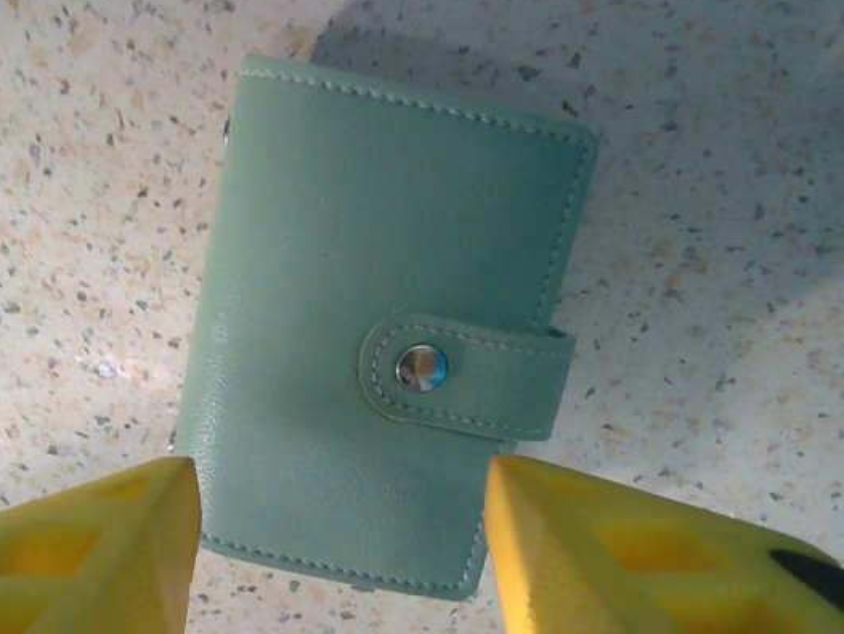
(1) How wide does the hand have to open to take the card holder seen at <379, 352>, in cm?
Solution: 7.6
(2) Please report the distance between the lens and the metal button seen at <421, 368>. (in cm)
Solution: 12.3
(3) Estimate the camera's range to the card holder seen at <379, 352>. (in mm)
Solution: 125
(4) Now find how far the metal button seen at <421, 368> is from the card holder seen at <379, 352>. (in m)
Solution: 0.009
